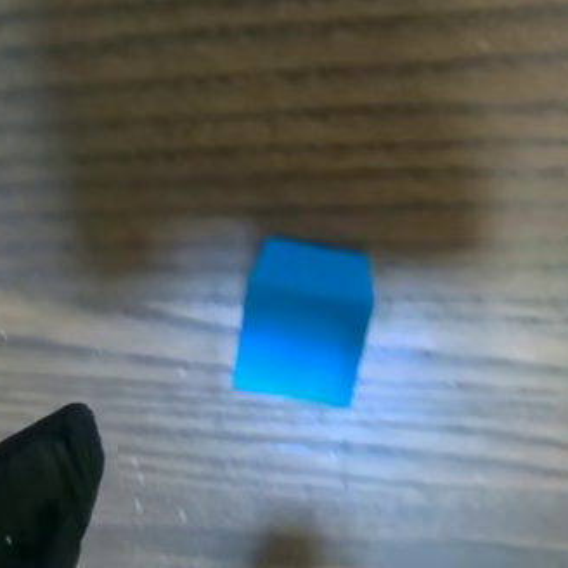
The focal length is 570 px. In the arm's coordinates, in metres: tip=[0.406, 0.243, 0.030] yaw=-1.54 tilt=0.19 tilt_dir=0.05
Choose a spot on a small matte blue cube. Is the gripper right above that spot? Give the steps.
Small matte blue cube: at (310, 288)
Spot straight below the gripper: (340, 375)
Offset right in the image ≈ -0.006 m
Offset up in the image ≈ 0.020 m
Image right, in the arm's axes = (cos(yaw), sin(yaw)) = (cos(-1.54), sin(-1.54)) = (0.031, -1.000)
Image up, in the arm's axes = (-sin(yaw), cos(yaw)) = (1.000, 0.031)
Move = offset right × image right + offset up × image up = -0.006 × (0.031, -1.000) + 0.020 × (1.000, 0.031) = (0.020, 0.007) m
Goal = tip + move = (0.406, 0.243) + (0.020, 0.007) = (0.426, 0.250) m
Length of the move = √(0.020² + 0.007²) = 0.021 m
Lined up (within 0.02 m)? 0.021 ≥ 0.02, so no
